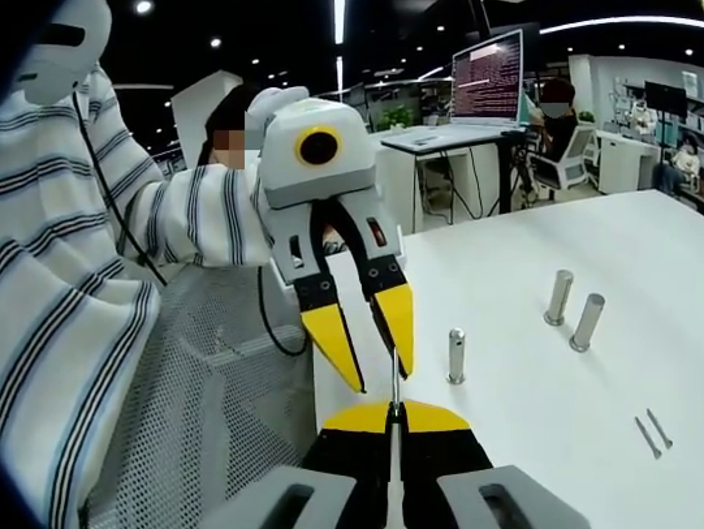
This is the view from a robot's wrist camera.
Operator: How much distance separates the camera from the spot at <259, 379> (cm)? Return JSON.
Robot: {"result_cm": 26.5}
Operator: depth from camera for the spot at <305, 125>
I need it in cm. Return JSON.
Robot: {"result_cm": 14.1}
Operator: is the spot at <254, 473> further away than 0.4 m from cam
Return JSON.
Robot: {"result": false}
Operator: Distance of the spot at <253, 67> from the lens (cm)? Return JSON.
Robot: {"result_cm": 368.7}
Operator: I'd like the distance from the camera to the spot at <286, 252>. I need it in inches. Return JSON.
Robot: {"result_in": 6.5}
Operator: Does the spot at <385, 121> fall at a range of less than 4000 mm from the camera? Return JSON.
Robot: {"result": true}
